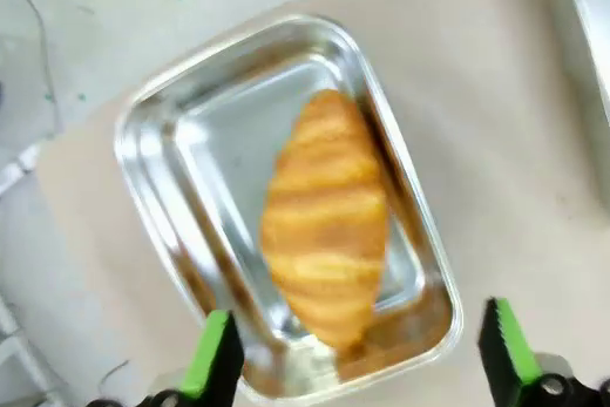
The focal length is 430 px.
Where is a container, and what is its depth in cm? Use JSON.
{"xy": [158, 122], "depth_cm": 21.5}
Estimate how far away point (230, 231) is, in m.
0.25
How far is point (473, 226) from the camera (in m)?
0.25
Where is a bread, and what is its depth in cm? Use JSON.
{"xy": [325, 223], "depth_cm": 20.2}
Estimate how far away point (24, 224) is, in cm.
122.0
